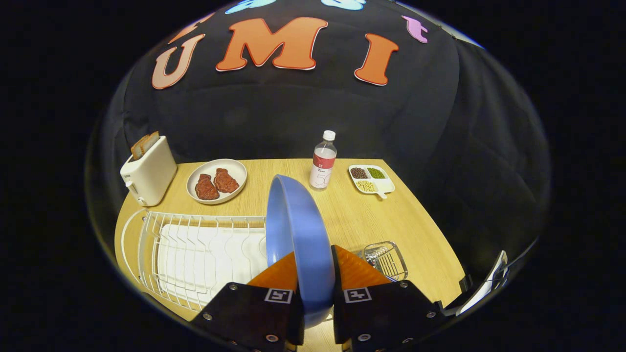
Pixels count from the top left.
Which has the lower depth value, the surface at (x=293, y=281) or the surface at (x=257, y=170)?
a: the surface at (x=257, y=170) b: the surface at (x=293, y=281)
b
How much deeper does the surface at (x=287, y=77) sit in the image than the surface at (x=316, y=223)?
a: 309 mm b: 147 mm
a
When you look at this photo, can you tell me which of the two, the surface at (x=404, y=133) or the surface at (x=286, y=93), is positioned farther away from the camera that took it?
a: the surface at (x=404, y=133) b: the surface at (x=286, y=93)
a
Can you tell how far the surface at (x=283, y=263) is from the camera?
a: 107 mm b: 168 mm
a
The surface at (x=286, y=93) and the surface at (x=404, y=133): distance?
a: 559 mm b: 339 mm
a
